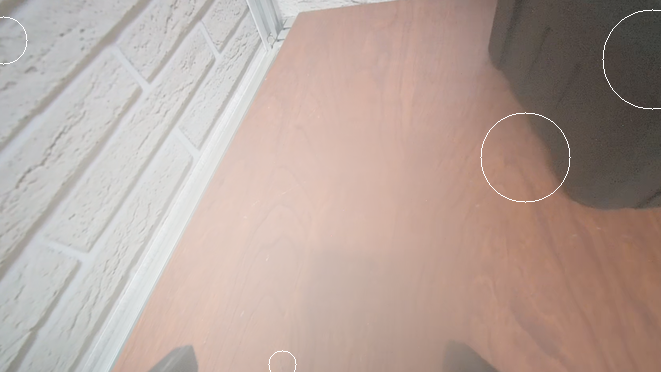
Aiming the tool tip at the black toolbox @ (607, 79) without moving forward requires 14.6 centimetres right and 7.8 centimetres up.
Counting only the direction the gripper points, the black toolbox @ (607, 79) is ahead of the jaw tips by 8.6 centimetres.
